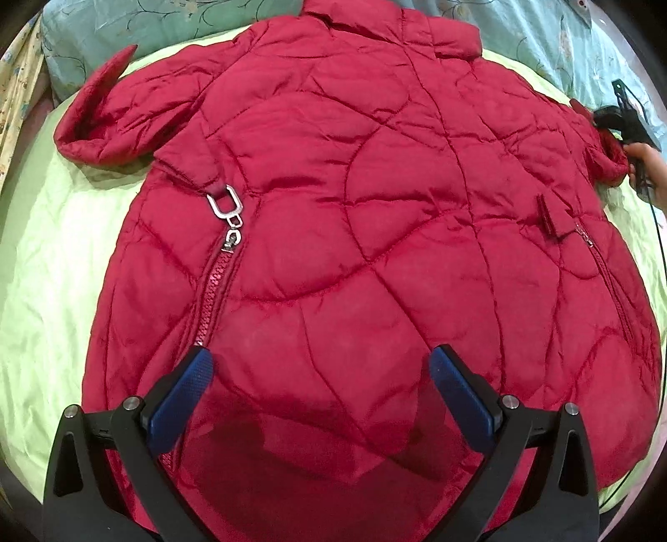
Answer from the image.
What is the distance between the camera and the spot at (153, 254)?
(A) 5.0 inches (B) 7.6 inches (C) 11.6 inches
A
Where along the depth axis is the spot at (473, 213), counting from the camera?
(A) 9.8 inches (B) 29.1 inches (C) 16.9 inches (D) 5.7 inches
D
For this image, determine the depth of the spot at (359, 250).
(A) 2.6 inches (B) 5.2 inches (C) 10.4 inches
B
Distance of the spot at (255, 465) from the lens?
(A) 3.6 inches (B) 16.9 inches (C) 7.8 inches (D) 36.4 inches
A
